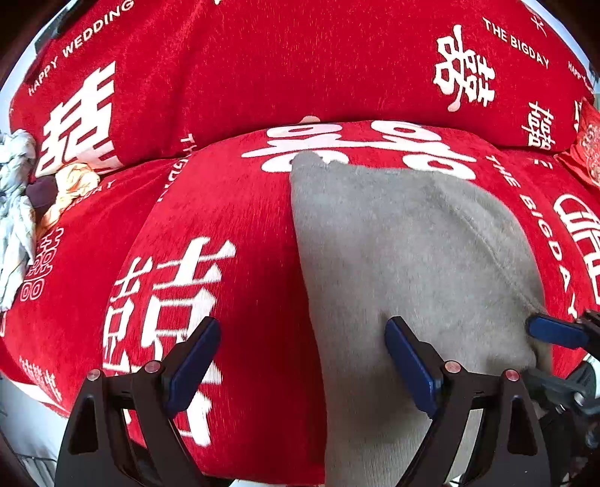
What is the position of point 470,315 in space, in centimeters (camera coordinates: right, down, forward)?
(11.0, 4.0, 11.8)

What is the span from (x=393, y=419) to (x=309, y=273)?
100 millimetres

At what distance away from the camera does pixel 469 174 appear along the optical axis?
0.868 ft

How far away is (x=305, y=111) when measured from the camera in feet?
1.215

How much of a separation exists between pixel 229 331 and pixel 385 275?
4.95 inches

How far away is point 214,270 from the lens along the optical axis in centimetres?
20.4

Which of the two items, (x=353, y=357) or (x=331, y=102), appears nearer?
(x=353, y=357)

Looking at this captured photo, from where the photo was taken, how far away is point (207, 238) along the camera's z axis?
0.750ft

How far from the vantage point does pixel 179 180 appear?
348 millimetres

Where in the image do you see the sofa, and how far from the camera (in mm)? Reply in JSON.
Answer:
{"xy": [233, 94], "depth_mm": 324}

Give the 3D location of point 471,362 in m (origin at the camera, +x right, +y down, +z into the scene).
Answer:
(0.103, 0.065, 0.101)

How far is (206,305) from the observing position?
185 millimetres

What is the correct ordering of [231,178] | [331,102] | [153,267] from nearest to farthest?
[153,267] → [231,178] → [331,102]

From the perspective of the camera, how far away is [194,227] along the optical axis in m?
0.243

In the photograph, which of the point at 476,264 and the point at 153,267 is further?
the point at 153,267

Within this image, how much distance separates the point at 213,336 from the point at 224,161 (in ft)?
1.042

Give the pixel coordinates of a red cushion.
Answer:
[587, 146]

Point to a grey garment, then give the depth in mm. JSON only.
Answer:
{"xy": [405, 255], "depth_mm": 148}

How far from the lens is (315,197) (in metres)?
0.183

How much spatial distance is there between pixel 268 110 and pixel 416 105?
29.0cm
